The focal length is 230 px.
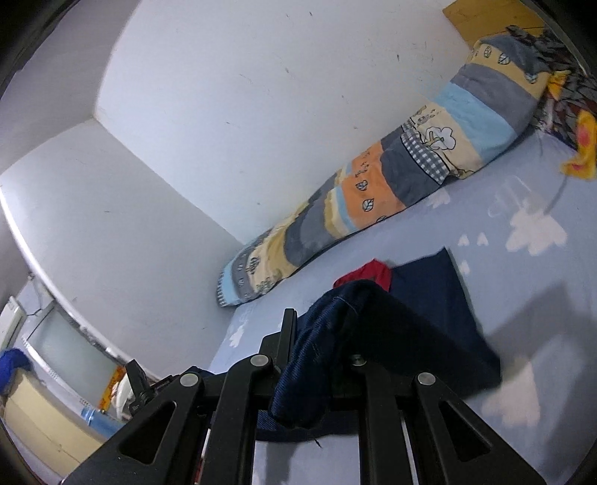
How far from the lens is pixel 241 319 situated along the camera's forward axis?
110.2 centimetres

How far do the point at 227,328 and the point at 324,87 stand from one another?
136.1cm

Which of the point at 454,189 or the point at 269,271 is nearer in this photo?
the point at 454,189

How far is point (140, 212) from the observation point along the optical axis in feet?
3.76

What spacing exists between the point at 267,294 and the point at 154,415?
100.8 cm

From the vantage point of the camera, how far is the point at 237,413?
0.06 m

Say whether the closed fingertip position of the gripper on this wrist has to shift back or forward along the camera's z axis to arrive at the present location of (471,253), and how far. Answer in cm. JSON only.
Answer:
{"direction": "forward", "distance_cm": 22.0}

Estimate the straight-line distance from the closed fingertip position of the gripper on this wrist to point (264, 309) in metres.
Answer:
0.87

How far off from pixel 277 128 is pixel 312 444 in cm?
124.9

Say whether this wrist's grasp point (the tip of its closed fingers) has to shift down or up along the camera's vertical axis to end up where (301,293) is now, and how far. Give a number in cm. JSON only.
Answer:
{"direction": "down", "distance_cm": 9.6}

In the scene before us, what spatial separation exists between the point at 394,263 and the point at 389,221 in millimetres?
177

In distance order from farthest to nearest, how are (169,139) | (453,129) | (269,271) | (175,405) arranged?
(169,139) → (269,271) → (453,129) → (175,405)

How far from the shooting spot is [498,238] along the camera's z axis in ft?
1.01

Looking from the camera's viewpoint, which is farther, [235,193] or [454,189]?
[235,193]

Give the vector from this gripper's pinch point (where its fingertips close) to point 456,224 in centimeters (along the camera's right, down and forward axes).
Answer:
(34.1, -10.5, 29.5)

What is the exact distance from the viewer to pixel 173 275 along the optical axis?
3.759 ft

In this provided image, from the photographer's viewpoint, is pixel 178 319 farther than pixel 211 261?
No

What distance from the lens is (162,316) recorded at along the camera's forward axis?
0.99m

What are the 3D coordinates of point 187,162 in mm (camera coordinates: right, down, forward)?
(-731, -595, 1252)

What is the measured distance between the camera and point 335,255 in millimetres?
794

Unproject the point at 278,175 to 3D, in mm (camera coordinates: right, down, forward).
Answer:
(-132, -448, 1229)

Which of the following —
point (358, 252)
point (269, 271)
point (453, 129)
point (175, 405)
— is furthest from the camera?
point (269, 271)

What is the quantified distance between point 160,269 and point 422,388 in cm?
133.0

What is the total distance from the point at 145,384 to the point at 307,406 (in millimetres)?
431

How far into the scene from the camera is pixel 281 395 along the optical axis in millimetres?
68

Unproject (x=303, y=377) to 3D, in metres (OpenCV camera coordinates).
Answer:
(0.000, 0.043, 0.073)

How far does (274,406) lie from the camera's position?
66 mm
